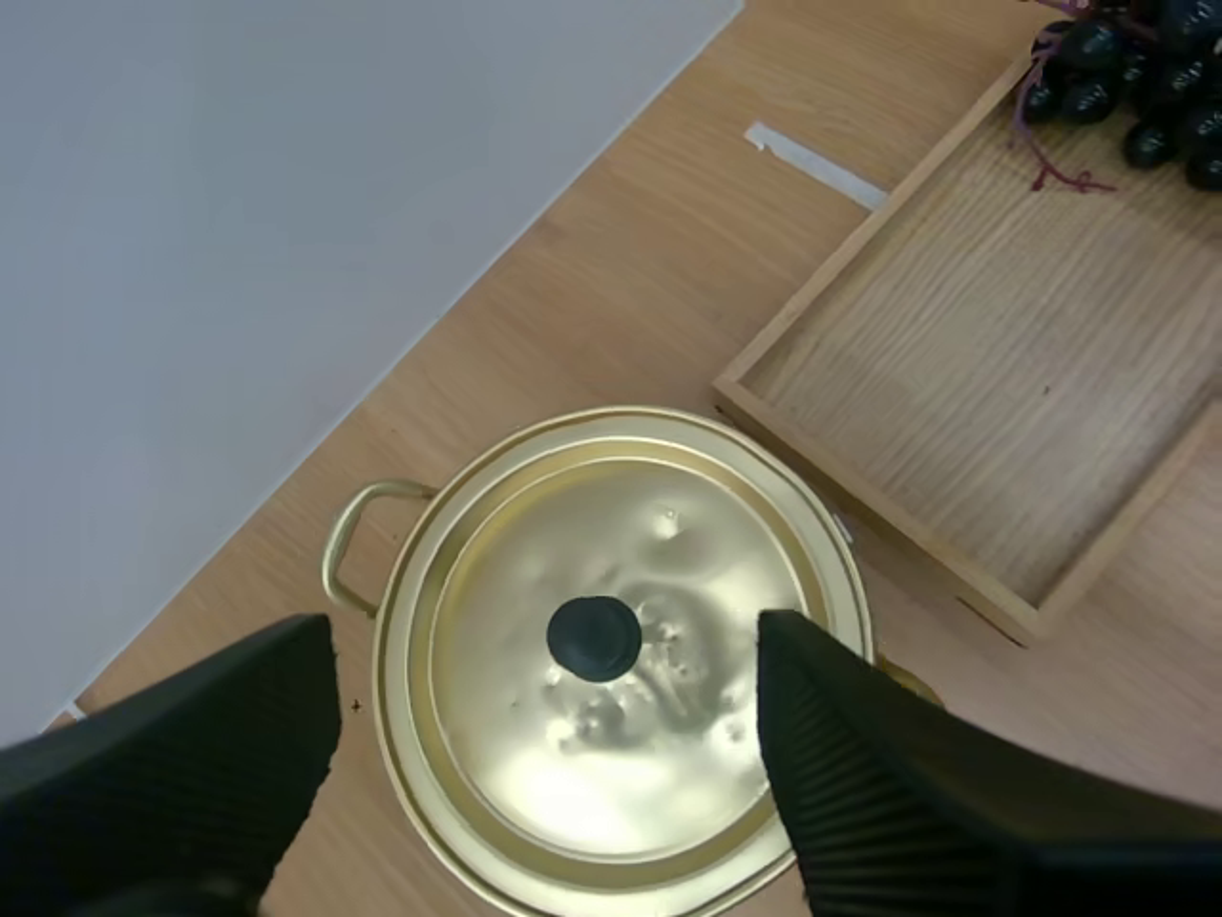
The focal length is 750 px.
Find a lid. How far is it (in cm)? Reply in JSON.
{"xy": [625, 730], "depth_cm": 23.8}
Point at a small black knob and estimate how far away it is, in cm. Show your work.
Location: (596, 629)
Edge pixels: (593, 597), (593, 681)
Apparent span = 681 - 597 = 84 px
Real span ≈ 2.5 cm
Distance = focal length · real span / apparent span = 750 · 2.5 / 84 = 22.3 cm
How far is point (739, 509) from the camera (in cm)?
25.7
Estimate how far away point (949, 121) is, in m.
0.365
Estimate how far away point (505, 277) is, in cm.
39.7
